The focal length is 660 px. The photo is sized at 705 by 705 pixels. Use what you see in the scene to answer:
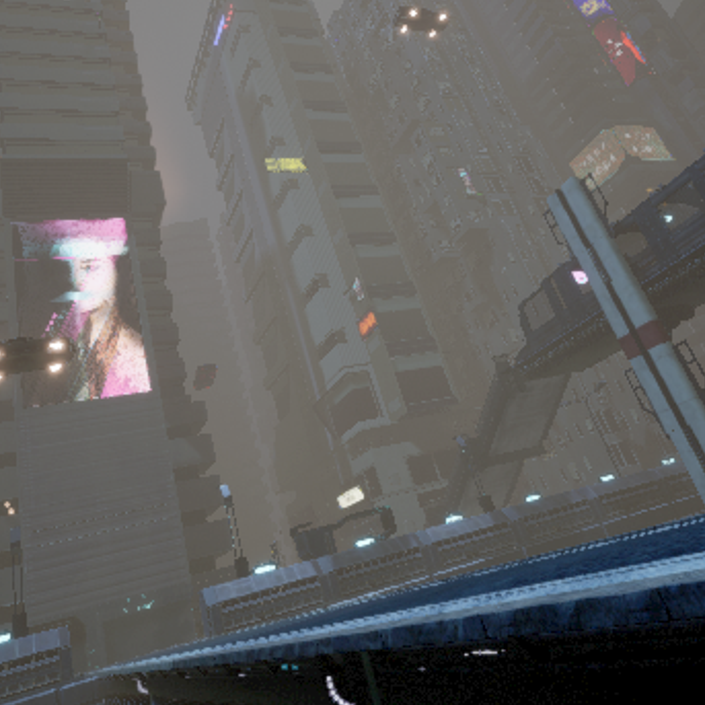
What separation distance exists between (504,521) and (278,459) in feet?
143

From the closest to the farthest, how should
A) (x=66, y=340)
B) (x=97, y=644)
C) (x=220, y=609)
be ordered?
(x=66, y=340), (x=220, y=609), (x=97, y=644)

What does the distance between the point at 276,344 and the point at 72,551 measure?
4100cm

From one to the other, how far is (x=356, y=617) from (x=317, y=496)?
64263mm

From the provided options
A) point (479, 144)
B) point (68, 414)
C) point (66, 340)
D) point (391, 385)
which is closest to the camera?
point (66, 340)

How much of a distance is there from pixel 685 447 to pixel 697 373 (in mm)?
61204

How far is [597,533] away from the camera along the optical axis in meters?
41.7

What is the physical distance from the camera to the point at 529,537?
132 ft

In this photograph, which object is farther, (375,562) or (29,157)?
(29,157)

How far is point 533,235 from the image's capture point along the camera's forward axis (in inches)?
2932

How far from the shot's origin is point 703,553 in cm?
380

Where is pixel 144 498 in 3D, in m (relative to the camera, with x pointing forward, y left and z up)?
(42.59, 13.32, -8.92)

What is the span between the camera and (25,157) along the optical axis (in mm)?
44720

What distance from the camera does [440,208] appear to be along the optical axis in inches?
2931

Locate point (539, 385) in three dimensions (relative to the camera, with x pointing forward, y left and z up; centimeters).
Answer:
(4312, -1145, -167)

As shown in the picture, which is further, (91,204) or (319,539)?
(91,204)

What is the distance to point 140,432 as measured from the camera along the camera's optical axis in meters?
44.0

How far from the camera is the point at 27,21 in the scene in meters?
49.4

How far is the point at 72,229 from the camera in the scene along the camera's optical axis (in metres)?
64.5

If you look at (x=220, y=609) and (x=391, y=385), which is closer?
(x=220, y=609)

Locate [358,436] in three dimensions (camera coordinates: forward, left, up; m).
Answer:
(62.38, -0.25, -7.20)

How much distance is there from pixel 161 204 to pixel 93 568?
97.1 feet

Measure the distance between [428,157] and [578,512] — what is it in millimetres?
45884
